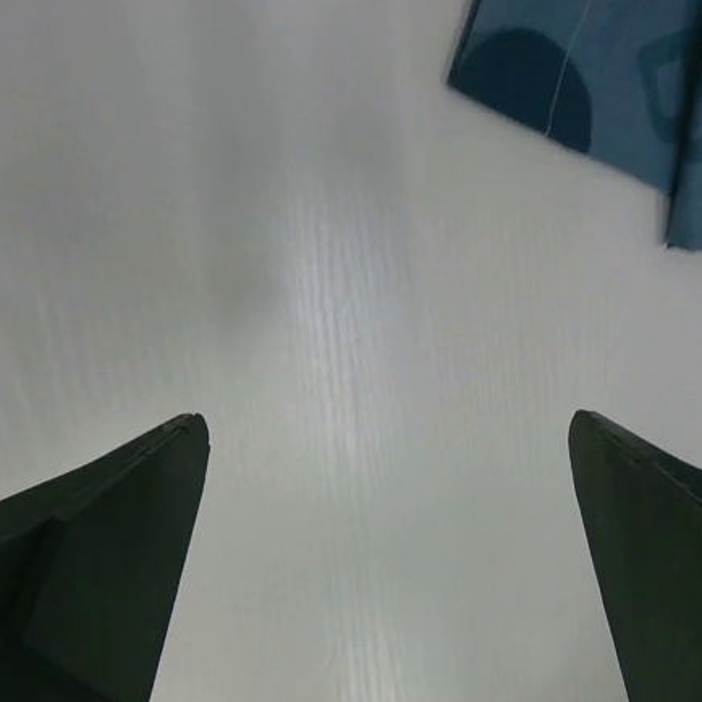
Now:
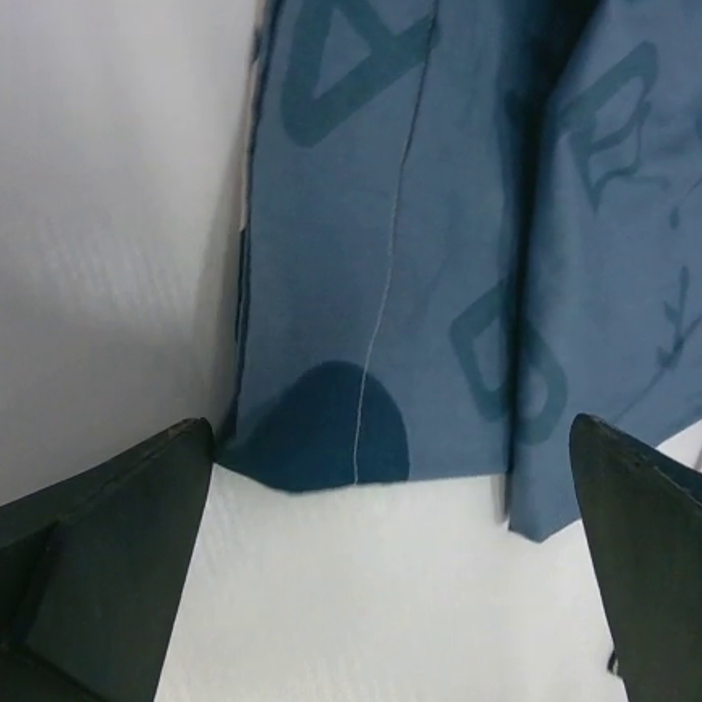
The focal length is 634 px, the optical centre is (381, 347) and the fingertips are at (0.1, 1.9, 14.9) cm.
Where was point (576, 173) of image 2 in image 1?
out of view
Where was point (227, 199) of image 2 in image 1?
out of view
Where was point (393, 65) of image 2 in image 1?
out of view
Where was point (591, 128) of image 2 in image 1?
out of view
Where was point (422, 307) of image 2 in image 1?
[619, 21]
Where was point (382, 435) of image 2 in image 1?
[574, 109]
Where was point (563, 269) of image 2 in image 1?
out of view
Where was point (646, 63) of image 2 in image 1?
out of view
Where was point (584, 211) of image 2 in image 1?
out of view
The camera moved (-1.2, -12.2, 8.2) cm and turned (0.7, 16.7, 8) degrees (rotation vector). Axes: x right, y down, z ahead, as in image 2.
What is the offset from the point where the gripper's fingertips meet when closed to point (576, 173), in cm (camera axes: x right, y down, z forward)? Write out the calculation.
Match in image 1: out of view, so can't triangulate
Depth ≈ 20.6 cm
Right of the camera = (x - centre x) × depth / focal length = (576 - 381) × 20.6 / 634 = 6.3 cm
Down from the camera = (y - centre y) × depth / focal length = (173 - 347) × 20.6 / 634 = -5.7 cm
Offset = (right, down, depth) - fingertips = (6.3, -5.7, 20.6) - (0.1, 1.9, 14.9) = (6.2, -7.6, 5.7) cm
If I closed now, would that point be between the fingertips? no
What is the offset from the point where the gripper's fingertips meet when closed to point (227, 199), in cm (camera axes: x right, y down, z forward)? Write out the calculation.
Match in image 1: out of view, so can't triangulate
Depth ≈ 14.3 cm
Right of the camera = (x - centre x) × depth / focal length = (227 - 381) × 14.3 / 634 = -3.5 cm
Down from the camera = (y - centre y) × depth / focal length = (199 - 347) × 14.3 / 634 = -3.3 cm
Offset = (right, down, depth) - fingertips = (-3.5, -3.3, 14.3) - (0.1, 1.9, 14.9) = (-3.6, -5.2, -0.6) cm
If I closed now, would that point be between the fingertips? no
